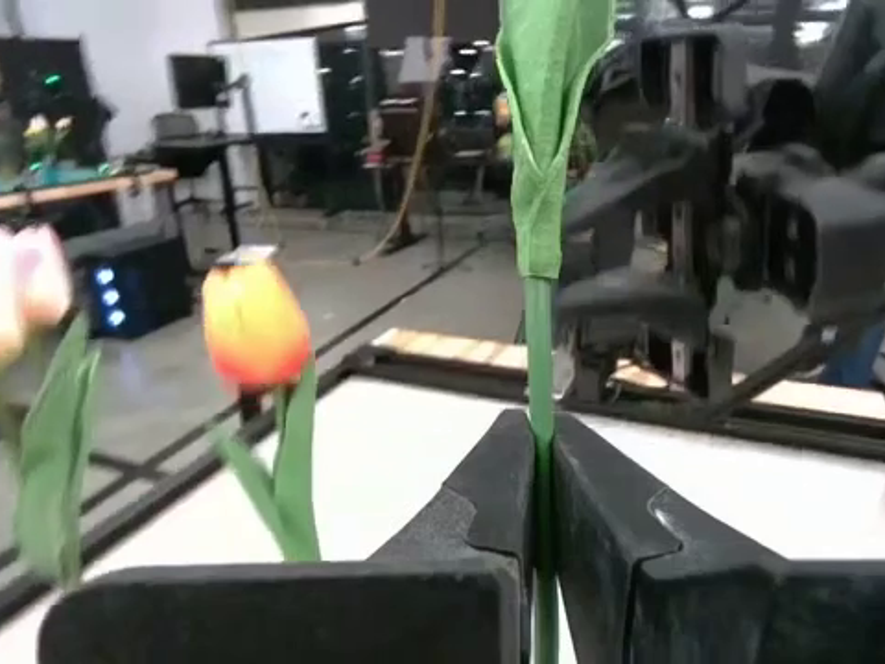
<question>Give your best guess for how wide the orange tulip at <253, 316> is.
[a] 7.4 cm
[b] 15.6 cm
[c] 1.7 cm
[d] 3.5 cm</question>
<answer>d</answer>
<question>The green stem at <537, 286> and the orange tulip at <253, 316>: which of them is farther from the lens?
[a] the green stem
[b] the orange tulip</question>
<answer>b</answer>
